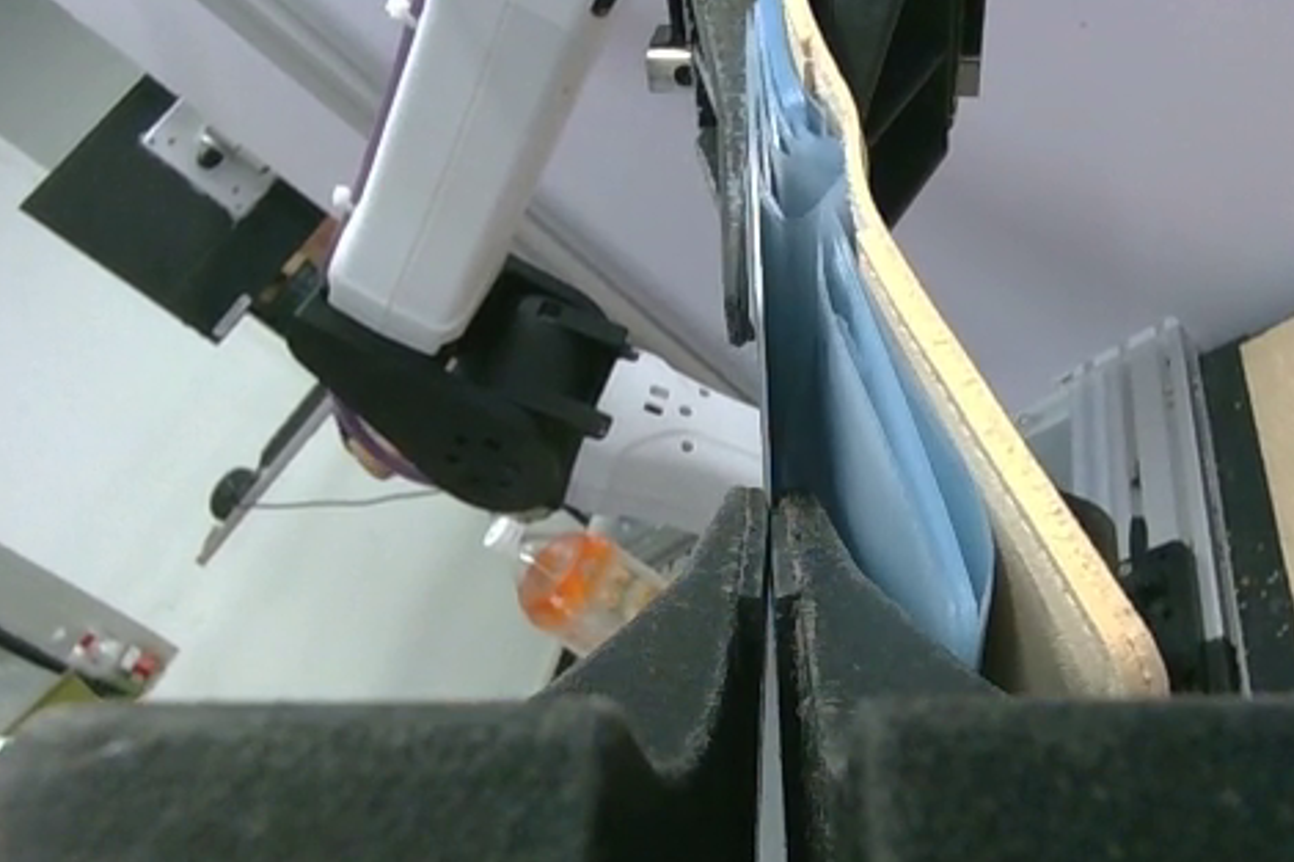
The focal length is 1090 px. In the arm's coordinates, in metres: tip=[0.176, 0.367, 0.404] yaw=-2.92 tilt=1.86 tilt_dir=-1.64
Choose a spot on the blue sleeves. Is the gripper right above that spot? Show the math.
Blue sleeves: at (843, 375)
Where the gripper would land: below the image
Gap right in the image ≈ 0.022 m
Gap up in the image ≈ -0.006 m, ignoring height (the point only appears above the landing spot because of the viewpoint)
Image right, in the arm's axes = (cos(yaw), sin(yaw)) = (cos(-2.92), sin(-2.92)) = (-0.976, -0.220)
Image up, in the arm's axes = (-sin(yaw), cos(yaw)) = (0.220, -0.976)
Move = gap right × image right + gap up × image up = 0.022 × (-0.976, -0.220) + (-0.006) × (0.220, -0.976) = (-0.023, 0.001) m
New position = tip + move = (0.176, 0.367) + (-0.023, 0.001) = (0.153, 0.368) m
Length of the move = √((-0.023)² + 0.001²) = 0.023 m
Lined up (within 0.02 m)? 0.023 ≥ 0.02, so no
